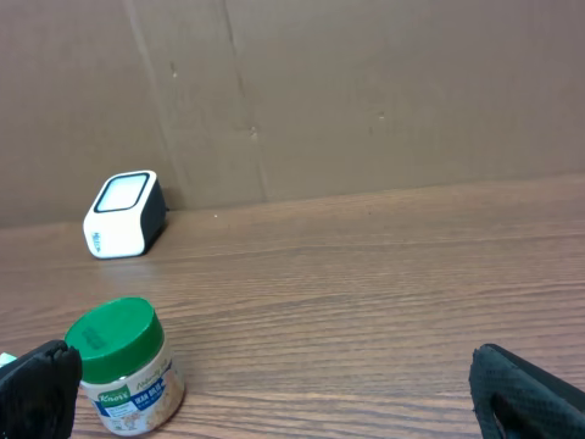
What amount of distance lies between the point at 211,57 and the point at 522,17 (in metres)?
0.412

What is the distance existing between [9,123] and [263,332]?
2.049 ft

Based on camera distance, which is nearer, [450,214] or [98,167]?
[450,214]

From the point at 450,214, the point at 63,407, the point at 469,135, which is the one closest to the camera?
the point at 63,407

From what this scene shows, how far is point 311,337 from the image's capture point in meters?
0.362

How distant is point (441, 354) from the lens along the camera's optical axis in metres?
0.321

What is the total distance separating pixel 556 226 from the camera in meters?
0.457

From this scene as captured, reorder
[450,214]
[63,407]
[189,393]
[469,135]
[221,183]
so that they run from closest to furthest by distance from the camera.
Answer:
[63,407]
[189,393]
[450,214]
[469,135]
[221,183]

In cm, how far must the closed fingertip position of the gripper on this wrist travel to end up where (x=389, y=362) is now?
25.4

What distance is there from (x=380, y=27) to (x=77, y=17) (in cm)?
44.2

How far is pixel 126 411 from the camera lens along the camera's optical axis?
0.279 meters

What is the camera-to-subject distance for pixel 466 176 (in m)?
0.597

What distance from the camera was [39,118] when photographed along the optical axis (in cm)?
66.4

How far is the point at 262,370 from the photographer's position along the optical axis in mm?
336

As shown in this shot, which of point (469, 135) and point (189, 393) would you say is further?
point (469, 135)

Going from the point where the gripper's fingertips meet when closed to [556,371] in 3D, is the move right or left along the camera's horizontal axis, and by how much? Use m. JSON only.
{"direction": "right", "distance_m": 0.194}

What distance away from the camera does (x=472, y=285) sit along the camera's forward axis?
38.8 cm

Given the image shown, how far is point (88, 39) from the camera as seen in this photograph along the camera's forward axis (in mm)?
586

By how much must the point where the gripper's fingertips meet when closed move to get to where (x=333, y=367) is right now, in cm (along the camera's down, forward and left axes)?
(8.7, 23.1, -3.6)

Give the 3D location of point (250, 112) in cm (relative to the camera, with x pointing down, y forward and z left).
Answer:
(-16.2, 60.0, 6.4)

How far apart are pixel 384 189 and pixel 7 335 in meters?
0.536

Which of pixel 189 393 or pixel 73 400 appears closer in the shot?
pixel 73 400

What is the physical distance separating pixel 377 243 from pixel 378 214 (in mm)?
78

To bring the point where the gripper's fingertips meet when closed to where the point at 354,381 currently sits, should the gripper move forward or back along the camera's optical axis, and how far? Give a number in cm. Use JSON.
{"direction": "forward", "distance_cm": 21.6}

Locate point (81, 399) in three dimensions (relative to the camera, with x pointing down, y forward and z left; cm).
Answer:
(15.7, 33.8, 18.4)

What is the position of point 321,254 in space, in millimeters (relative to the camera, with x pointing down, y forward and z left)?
(43, 488, -35)

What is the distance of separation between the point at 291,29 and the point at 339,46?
69 millimetres
